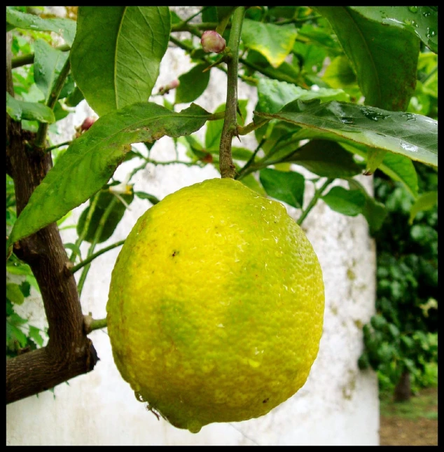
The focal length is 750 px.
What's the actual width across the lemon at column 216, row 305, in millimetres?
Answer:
Roughly 76 mm.
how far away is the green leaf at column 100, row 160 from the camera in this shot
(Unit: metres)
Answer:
Roughly 0.268 m.
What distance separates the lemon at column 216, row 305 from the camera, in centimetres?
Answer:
Roughly 26.0 cm.
